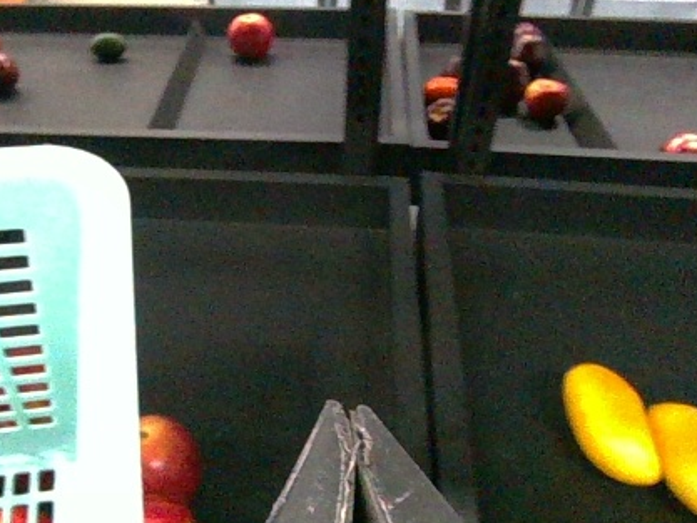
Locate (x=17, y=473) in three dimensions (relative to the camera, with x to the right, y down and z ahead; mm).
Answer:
(-192, 123, 367)

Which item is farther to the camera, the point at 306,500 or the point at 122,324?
the point at 122,324

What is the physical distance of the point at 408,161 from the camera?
38.32 inches

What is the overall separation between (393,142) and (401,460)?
904 millimetres

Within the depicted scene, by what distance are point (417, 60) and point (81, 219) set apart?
1.132 meters

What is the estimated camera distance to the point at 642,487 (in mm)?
599

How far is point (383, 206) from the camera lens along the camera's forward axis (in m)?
0.890

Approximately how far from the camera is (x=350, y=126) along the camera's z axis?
91.7 centimetres

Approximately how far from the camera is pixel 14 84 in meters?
1.286

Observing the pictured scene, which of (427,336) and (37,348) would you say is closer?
(37,348)

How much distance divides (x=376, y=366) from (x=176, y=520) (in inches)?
11.20

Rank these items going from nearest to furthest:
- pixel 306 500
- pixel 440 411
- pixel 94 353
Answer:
pixel 306 500
pixel 94 353
pixel 440 411

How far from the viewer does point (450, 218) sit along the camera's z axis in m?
0.910

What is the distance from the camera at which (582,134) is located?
1152mm

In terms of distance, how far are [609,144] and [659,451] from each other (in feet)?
1.972

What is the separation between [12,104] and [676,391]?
1.190m

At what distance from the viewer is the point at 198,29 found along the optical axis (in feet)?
5.033

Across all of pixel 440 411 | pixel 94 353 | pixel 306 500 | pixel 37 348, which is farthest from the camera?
pixel 440 411

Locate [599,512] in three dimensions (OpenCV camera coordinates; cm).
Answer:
(21.1, 21.3, 57.5)

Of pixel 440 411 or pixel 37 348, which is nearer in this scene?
pixel 37 348

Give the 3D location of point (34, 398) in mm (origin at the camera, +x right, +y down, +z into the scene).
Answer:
(-172, 75, 348)

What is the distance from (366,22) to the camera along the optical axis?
32.78 inches

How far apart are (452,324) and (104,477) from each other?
20.05 inches
